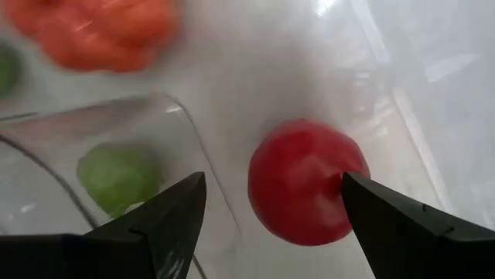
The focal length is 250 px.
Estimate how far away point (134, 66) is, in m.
0.122
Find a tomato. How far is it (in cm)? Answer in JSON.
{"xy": [303, 158], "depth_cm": 11.7}
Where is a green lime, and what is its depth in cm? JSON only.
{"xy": [9, 56], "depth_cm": 16.2}
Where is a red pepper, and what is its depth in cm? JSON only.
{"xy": [95, 34], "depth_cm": 10.6}
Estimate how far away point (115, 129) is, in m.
0.181
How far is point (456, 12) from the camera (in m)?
0.126
